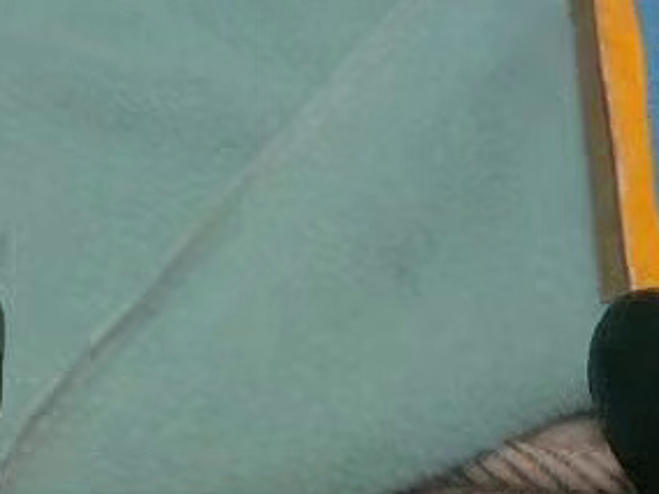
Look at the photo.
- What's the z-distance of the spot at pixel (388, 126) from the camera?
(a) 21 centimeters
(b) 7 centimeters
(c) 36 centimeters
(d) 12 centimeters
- (a) 21 centimeters
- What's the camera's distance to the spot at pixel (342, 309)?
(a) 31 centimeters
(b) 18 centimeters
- (b) 18 centimeters
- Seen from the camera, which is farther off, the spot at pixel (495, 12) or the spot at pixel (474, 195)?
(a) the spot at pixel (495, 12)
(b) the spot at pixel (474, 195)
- (a) the spot at pixel (495, 12)
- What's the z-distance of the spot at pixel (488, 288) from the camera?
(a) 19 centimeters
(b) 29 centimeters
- (a) 19 centimeters
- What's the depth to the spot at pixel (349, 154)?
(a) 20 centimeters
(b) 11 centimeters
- (a) 20 centimeters
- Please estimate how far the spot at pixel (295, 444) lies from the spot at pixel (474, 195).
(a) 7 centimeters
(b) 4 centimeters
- (a) 7 centimeters
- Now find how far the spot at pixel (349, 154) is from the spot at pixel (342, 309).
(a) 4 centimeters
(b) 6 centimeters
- (a) 4 centimeters
